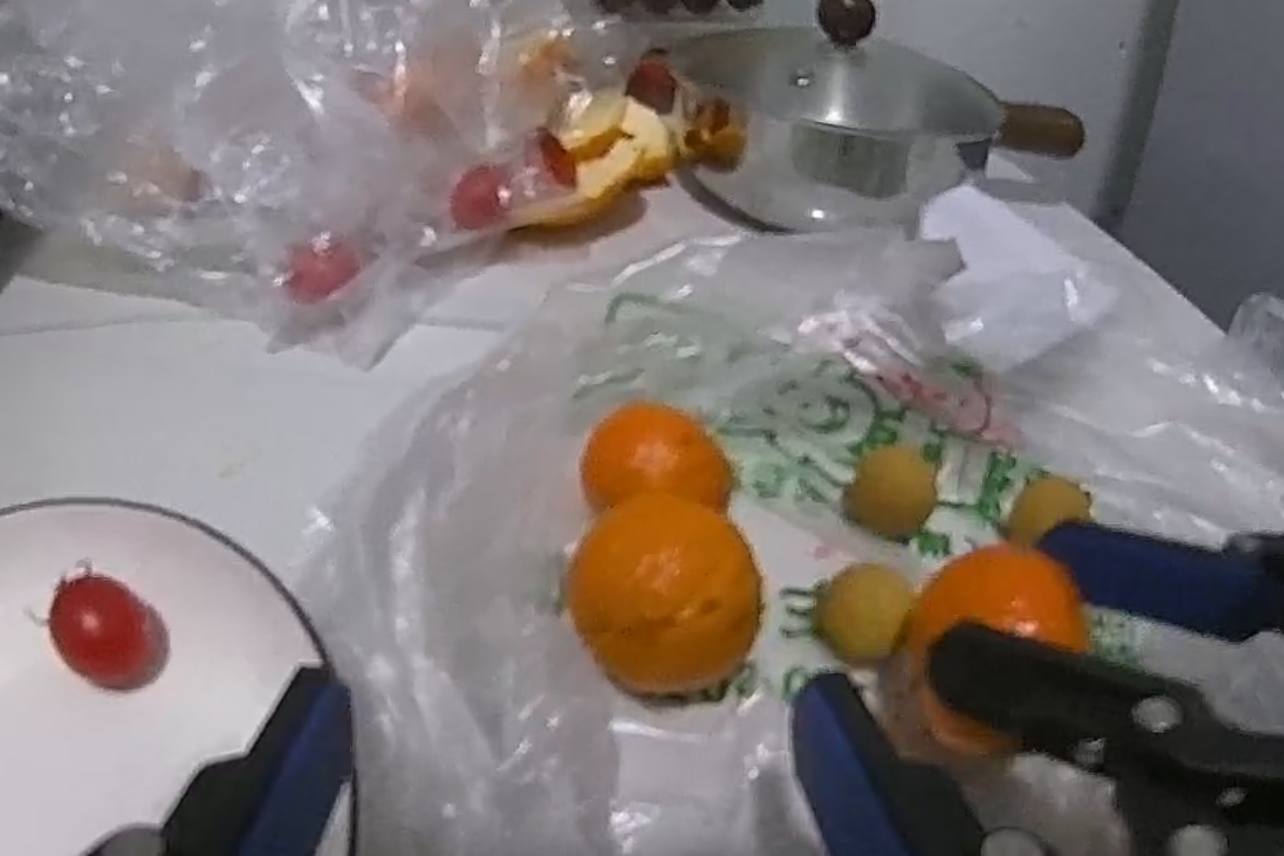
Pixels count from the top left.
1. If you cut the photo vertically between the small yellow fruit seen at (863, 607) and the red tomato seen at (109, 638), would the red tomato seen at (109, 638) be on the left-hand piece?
yes
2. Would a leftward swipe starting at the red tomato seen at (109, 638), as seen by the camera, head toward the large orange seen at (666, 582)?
no
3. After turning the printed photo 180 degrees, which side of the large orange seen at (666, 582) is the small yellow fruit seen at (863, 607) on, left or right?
left
